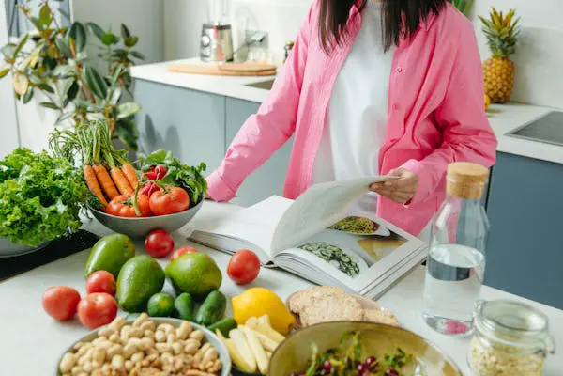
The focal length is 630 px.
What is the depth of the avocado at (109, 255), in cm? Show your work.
Opposite edges: (123, 234), (86, 278)
Actual size ≈ 9.9 cm
Apparent size = √((123 - 86)² + (278 - 234)²) = 57 px
Distance from the camera = focal length · actual size / apparent size = 630 · 9.9 / 57 = 109.4 cm
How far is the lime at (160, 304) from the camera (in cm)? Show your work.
Opposite edges: (146, 305), (174, 305)
Actual size ≈ 4.2 cm
Apparent size = 174 - 146 = 28 px
Distance from the camera = focal length · actual size / apparent size = 630 · 4.2 / 28 = 94.5 cm
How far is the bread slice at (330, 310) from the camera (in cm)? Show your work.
Opposite edges: (299, 313), (361, 306)
Actual size ≈ 9.7 cm
Apparent size = √((361 - 299)² + (313 - 306)²) = 62 px
Distance from the camera = focal length · actual size / apparent size = 630 · 9.7 / 62 = 98.6 cm
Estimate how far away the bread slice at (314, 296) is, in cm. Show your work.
Opposite edges: (289, 310), (339, 288)
Actual size ≈ 8.8 cm
Apparent size = √((339 - 289)² + (310 - 288)²) = 55 px
Distance from the camera = focal length · actual size / apparent size = 630 · 8.8 / 55 = 100.8 cm
